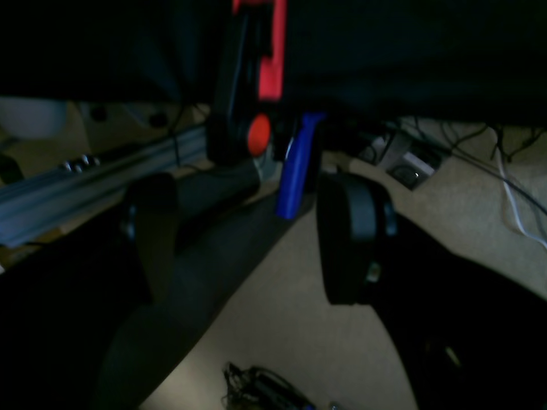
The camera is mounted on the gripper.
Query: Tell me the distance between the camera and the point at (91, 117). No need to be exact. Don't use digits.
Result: five feet
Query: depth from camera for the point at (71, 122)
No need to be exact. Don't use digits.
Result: five feet
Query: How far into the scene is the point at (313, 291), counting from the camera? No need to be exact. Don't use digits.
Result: four feet
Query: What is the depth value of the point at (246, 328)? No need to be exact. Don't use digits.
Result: five feet
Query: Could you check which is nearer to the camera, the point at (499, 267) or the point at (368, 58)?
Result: the point at (368, 58)
